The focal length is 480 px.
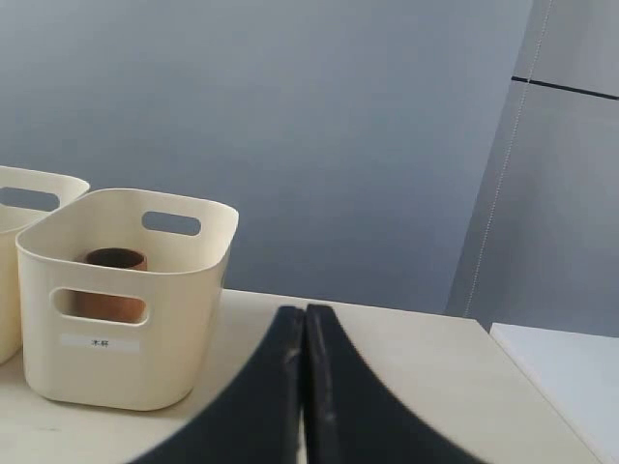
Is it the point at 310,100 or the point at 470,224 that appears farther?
the point at 470,224

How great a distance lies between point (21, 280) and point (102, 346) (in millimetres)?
87

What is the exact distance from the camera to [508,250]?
1.05 m

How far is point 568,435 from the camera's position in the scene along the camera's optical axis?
1.654 ft

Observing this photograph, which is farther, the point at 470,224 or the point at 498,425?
the point at 470,224

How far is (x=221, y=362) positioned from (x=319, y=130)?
541mm

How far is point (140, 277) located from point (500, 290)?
910mm

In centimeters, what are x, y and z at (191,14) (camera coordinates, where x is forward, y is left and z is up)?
(86.2, 21.0, 35.5)

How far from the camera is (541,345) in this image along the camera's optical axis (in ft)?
2.21

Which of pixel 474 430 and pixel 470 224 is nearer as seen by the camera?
pixel 474 430

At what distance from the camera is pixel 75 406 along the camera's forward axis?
0.43 m

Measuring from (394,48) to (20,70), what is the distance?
2.251 ft

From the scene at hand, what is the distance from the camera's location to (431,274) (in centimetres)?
106.0

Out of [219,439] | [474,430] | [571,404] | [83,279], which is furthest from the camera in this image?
[571,404]

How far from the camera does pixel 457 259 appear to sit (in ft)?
3.46

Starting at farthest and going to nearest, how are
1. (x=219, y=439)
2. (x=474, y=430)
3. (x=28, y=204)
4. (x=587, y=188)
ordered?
(x=587, y=188)
(x=28, y=204)
(x=474, y=430)
(x=219, y=439)

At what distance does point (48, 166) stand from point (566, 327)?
118.0cm

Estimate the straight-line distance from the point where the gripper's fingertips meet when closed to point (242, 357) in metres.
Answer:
0.45

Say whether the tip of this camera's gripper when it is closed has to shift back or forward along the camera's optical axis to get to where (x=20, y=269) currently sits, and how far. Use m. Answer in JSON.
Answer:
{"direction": "forward", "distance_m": 0.283}

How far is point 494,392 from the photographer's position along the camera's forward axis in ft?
1.83

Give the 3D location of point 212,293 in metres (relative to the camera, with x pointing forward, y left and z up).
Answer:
(0.440, 0.088, -0.075)

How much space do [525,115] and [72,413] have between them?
92.5 centimetres

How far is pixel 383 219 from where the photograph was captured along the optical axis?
1.01 metres

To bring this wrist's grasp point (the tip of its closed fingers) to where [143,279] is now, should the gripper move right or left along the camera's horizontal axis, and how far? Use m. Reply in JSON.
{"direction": "left", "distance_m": 0.133}

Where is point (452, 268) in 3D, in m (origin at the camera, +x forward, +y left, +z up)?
(1.060, -0.319, -0.126)

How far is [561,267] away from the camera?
3.539 feet

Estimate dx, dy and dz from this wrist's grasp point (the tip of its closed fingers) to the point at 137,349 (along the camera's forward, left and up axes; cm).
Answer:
(29.3, 14.6, -8.7)
